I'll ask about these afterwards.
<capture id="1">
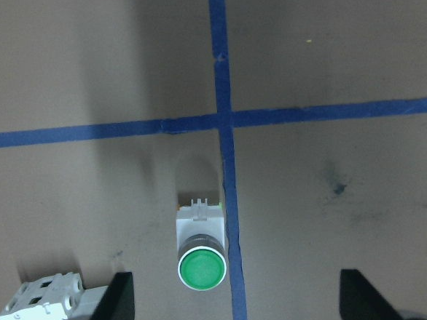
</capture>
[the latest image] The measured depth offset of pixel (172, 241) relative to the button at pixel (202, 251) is 6 cm.
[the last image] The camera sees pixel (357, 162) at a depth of 24 cm.
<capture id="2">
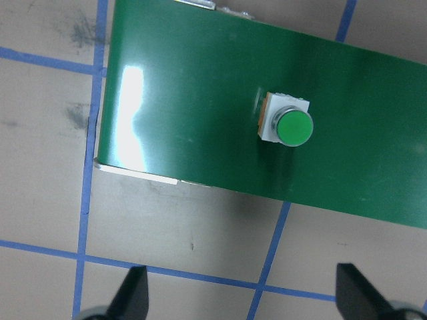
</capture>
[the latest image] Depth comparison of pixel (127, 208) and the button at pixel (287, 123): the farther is pixel (127, 208).
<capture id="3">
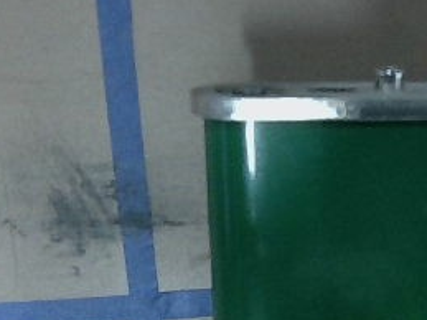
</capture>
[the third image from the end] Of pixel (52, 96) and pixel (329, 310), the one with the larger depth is pixel (329, 310).
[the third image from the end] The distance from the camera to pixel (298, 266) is 26 cm.
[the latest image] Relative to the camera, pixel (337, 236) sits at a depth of 18 cm.
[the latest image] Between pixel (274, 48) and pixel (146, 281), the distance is 9 cm.
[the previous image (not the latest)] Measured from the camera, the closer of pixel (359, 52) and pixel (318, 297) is pixel (359, 52).
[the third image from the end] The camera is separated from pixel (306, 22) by 21 cm.
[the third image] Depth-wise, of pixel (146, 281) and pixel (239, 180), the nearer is pixel (239, 180).
